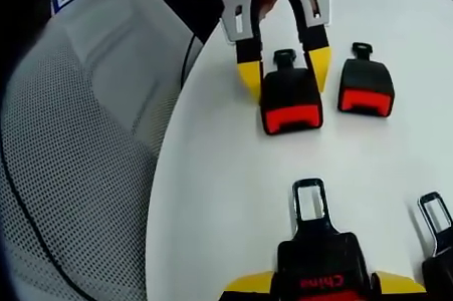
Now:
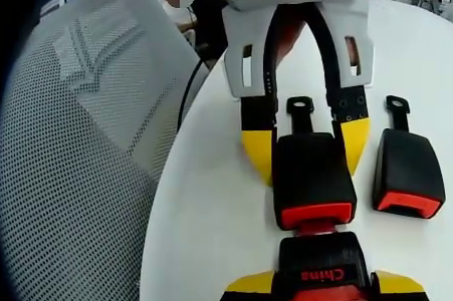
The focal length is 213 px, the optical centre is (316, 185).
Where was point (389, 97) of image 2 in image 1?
[355, 43]
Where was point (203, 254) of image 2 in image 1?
[208, 161]
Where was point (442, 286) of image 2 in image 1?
[404, 170]
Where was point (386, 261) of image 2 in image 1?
[350, 149]
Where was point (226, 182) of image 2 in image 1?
[225, 113]
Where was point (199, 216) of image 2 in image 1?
[204, 137]
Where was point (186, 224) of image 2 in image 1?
[194, 145]
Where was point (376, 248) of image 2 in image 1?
[341, 140]
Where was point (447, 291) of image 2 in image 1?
[410, 174]
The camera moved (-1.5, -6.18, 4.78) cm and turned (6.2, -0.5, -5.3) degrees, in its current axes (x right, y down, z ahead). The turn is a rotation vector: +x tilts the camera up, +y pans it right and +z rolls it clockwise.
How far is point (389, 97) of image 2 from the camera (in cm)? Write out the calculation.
Match in image 1: (355, 43)
Lens distortion: too large to triangulate
Depth ≈ 22.4 cm
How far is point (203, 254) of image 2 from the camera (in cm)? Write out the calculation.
Match in image 1: (208, 161)
Lens distortion: too large to triangulate
Depth ≈ 13.1 cm
